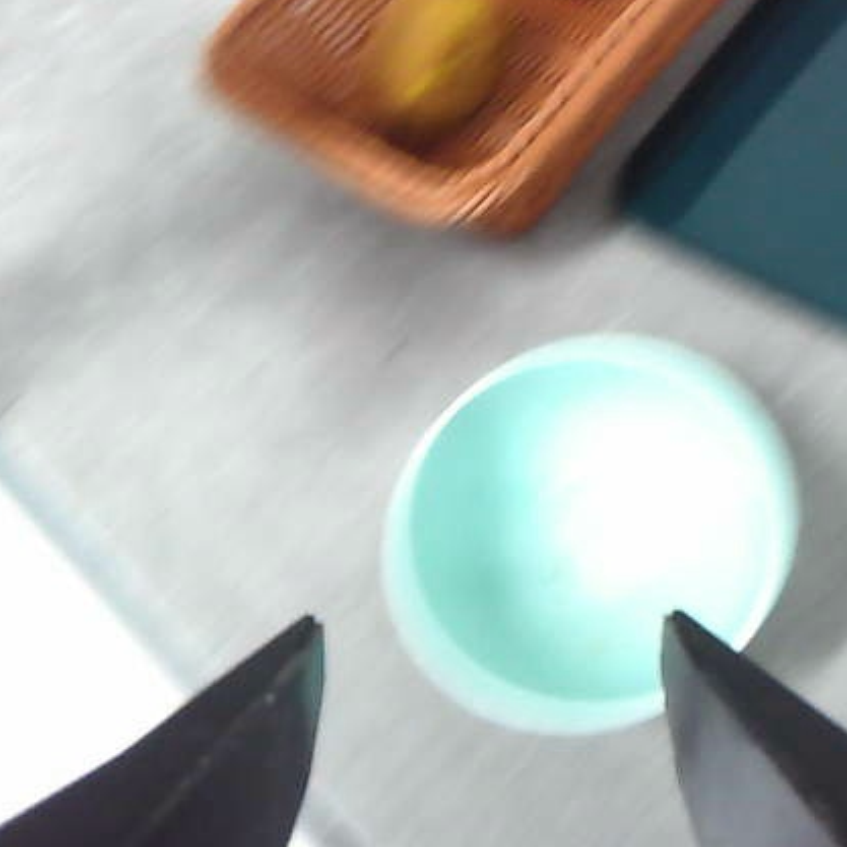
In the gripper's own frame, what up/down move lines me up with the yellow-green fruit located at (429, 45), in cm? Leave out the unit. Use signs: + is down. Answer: -8.1
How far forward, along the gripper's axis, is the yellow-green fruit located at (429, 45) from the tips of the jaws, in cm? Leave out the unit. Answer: 30.6
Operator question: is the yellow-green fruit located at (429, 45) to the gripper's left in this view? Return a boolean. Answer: true
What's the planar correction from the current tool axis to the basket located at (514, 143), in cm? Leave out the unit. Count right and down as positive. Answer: [0.9, -4.7]
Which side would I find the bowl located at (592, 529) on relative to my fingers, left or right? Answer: right
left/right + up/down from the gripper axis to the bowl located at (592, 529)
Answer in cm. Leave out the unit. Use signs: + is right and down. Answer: [3.6, 8.1]
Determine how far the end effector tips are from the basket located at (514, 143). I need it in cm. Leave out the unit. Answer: 24.7
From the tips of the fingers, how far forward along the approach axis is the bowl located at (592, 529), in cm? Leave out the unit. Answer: 18.7
